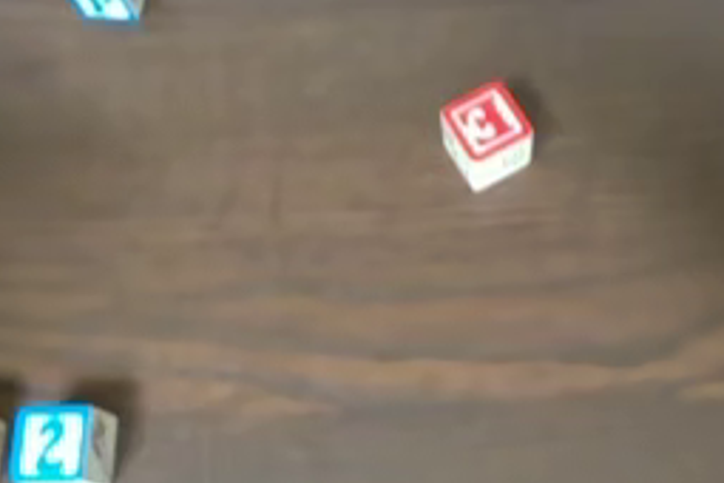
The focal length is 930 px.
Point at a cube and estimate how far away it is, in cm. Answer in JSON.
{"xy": [489, 132], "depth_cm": 38.6}
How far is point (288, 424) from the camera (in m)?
0.381
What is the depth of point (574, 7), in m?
0.439
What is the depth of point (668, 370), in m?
0.376
